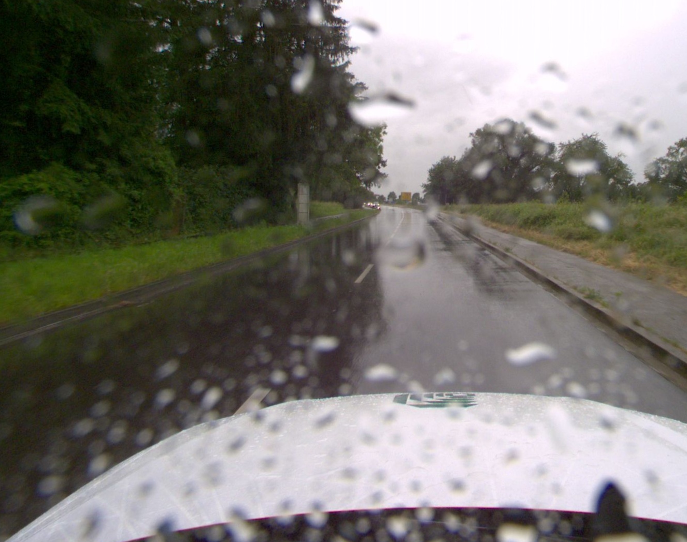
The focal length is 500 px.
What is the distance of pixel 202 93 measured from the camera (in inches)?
1050

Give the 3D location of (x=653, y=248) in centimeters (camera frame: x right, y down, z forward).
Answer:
(737, -49, 1095)

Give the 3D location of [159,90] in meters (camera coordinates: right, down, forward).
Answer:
(-5.99, -6.00, 17.38)

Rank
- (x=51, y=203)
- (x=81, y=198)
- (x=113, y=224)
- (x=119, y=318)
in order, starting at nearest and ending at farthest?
1. (x=119, y=318)
2. (x=51, y=203)
3. (x=81, y=198)
4. (x=113, y=224)

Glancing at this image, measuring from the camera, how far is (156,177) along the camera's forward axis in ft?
59.5

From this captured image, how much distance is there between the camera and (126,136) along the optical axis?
16.1 metres

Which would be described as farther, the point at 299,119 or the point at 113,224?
the point at 299,119

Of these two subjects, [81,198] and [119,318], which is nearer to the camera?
[119,318]

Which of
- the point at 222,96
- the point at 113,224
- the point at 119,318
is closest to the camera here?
the point at 119,318

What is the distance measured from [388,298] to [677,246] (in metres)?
6.75

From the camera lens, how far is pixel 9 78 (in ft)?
51.8

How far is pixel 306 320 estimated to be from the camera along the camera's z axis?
6.93m

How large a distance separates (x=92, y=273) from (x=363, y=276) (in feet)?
15.7

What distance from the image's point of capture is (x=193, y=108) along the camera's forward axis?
26.7m

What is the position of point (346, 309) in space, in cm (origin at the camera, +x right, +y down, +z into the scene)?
(10, 53, 760)

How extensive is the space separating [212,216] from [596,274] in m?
18.0

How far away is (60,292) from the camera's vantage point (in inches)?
324

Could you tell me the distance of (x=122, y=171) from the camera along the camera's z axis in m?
16.7

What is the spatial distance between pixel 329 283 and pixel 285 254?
1059cm

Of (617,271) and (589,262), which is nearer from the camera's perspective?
(617,271)

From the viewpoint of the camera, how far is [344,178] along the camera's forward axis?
44862 millimetres

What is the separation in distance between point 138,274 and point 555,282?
25.2ft

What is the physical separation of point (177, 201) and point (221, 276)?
333 inches
